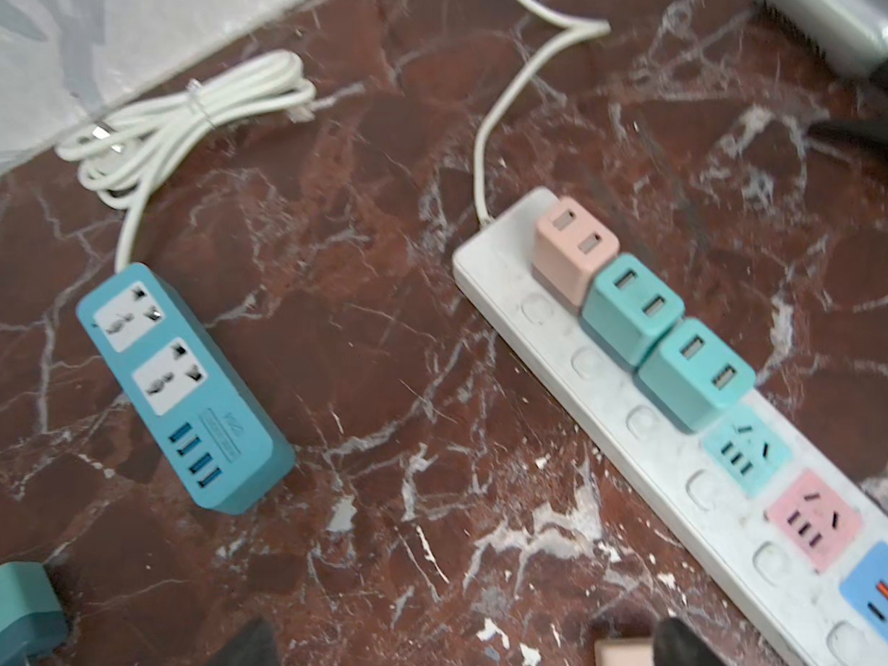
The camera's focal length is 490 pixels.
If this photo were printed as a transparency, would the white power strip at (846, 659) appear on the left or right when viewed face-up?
right
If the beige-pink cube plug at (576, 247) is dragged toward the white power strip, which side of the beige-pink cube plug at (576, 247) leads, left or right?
right
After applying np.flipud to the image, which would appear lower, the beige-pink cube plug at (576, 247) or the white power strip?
the beige-pink cube plug
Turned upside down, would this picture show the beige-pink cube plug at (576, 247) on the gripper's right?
no
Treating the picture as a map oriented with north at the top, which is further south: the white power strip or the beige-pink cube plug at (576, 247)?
the white power strip
